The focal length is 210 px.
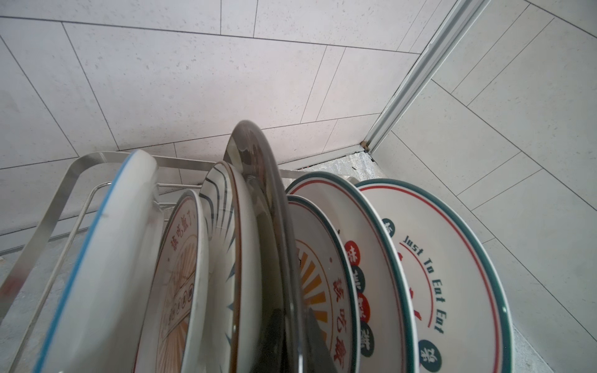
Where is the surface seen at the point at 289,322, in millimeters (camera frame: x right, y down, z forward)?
(1, 36, 66)

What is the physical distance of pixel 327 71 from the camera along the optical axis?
0.325 m

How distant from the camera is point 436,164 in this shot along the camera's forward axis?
0.459 meters

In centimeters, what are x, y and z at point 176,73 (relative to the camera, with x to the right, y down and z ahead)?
(-11.8, -12.7, 22.3)

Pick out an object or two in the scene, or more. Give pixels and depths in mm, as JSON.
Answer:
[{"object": "dark plate", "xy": [267, 200], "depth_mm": 91}]

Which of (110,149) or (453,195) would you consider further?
(453,195)

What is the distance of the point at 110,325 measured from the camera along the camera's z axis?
0.226ft

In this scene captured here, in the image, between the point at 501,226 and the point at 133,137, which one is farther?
the point at 501,226

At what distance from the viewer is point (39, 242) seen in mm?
153

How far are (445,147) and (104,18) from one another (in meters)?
0.548

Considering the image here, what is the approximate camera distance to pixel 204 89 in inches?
9.85

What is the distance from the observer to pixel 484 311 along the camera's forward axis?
0.129 metres

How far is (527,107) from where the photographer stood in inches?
13.19

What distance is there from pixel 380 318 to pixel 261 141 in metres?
0.107

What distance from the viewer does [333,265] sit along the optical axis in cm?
13.1

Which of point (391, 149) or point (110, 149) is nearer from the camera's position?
point (110, 149)

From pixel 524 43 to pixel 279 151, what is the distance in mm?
411

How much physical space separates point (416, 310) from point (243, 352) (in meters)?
0.157
